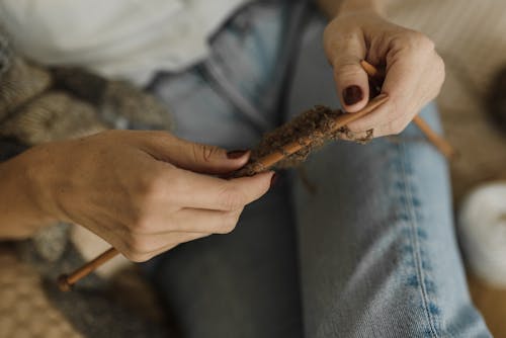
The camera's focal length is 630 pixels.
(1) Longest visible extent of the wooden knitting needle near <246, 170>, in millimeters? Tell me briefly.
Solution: End to end, the wooden knitting needle near <246, 170> spans about 235 millimeters.
